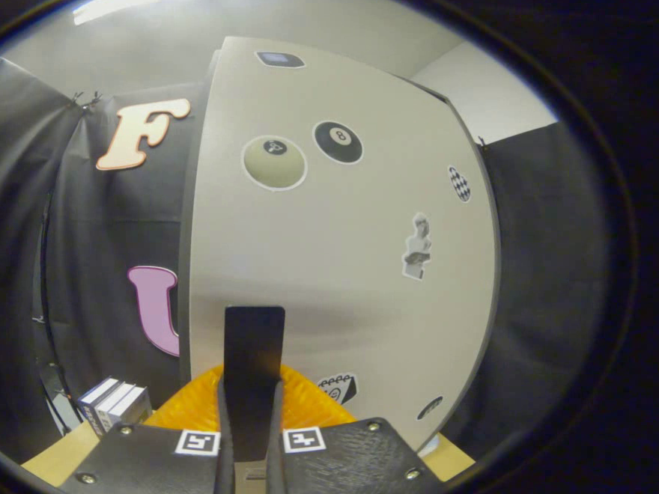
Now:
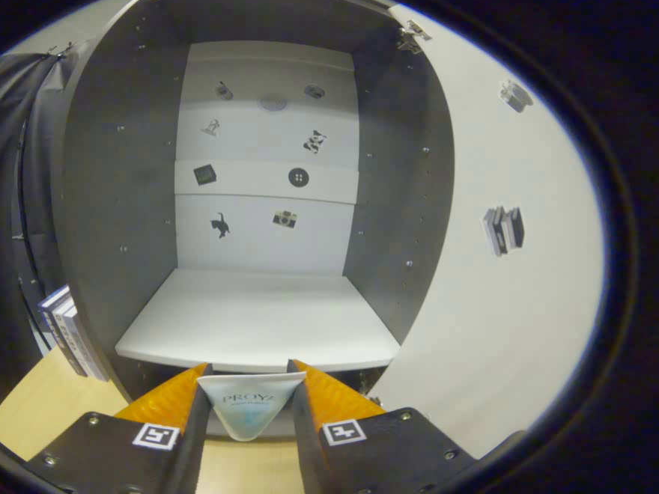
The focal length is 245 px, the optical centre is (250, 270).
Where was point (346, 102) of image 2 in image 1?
hidden
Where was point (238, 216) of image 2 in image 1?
hidden
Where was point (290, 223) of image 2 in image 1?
hidden
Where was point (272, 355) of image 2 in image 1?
hidden
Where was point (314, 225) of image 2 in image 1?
hidden
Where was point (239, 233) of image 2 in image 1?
hidden
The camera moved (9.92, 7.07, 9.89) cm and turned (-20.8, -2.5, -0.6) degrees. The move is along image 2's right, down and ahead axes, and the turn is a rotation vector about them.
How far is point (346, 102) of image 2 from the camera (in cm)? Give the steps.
Match in image 1: hidden, so can't triangulate
Depth by eye ≈ 34.7 cm
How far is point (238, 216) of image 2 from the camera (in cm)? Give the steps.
Match in image 1: hidden, so can't triangulate
Depth by eye ≈ 45.4 cm
